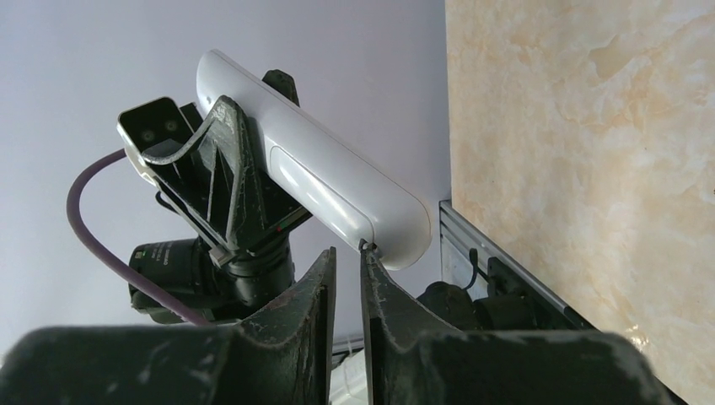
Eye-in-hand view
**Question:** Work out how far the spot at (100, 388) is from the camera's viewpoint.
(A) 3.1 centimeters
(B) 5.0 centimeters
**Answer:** (A)

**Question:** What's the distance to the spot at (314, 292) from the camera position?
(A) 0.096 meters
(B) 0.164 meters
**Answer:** (A)

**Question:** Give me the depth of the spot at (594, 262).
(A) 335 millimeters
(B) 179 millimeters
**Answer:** (A)

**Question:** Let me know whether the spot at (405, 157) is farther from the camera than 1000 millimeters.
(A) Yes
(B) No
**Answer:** (B)

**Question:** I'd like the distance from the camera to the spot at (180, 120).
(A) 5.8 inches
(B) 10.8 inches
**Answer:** (B)

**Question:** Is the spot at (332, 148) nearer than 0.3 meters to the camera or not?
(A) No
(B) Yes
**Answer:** (B)

